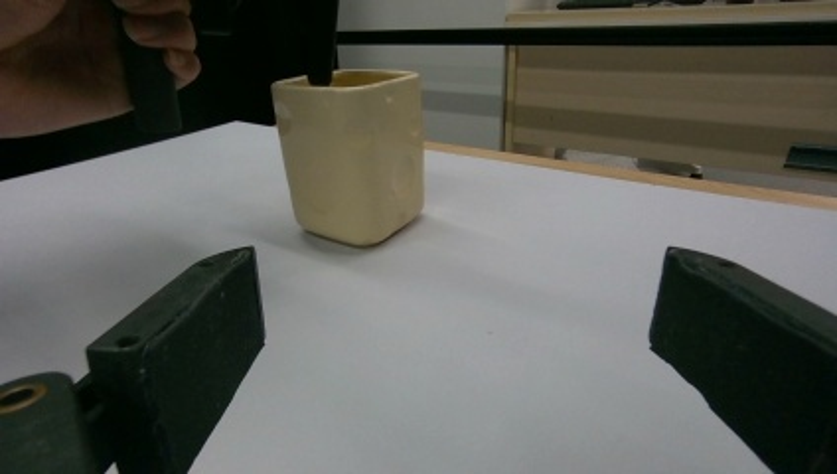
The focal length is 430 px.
[request] I need the width of the cup. In inches, please. Leave out the unit.
[reply] 3.9
